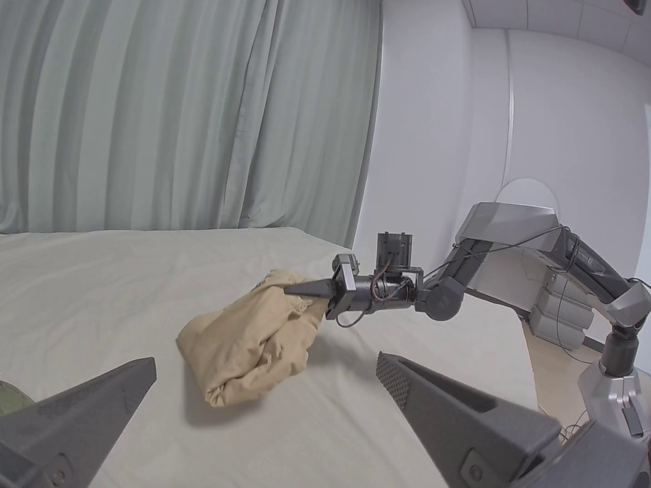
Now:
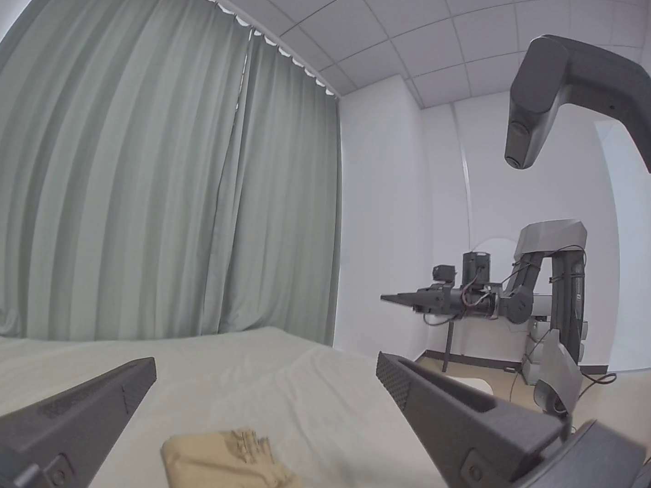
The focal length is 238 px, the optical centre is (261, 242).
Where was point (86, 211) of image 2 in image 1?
[94, 82]
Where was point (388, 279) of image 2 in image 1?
[418, 196]
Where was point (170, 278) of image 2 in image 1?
[189, 162]
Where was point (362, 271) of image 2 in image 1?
[391, 184]
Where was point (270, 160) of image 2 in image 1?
[305, 45]
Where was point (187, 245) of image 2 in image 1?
[209, 127]
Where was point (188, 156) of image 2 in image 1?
[213, 28]
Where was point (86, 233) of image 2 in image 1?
[94, 108]
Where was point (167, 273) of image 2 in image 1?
[185, 157]
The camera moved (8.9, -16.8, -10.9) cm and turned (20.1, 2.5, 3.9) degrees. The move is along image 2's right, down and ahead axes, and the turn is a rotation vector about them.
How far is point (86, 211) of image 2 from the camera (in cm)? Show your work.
Match in image 1: (94, 82)
Lens distortion: too large to triangulate
Depth by eye: about 98.0 cm
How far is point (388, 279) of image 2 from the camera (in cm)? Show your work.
Match in image 1: (418, 196)
Lens distortion: too large to triangulate
Depth by eye: about 193.5 cm
